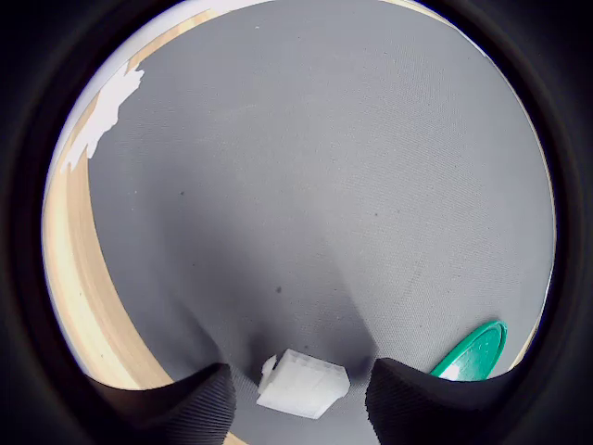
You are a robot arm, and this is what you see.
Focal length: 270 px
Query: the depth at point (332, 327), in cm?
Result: The distance from the camera to point (332, 327) is 8.0 cm.
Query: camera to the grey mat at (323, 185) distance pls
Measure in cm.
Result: The estimated depth of the grey mat at (323, 185) from the camera is 7.8 cm.
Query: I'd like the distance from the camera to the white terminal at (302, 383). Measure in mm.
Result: Measured from the camera, the white terminal at (302, 383) is 71 mm away.
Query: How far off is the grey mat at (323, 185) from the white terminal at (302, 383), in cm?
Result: The distance from the white terminal at (302, 383) to the grey mat at (323, 185) is 6.4 cm.
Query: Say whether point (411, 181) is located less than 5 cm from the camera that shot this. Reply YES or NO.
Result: NO
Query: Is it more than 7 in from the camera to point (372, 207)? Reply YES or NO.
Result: NO
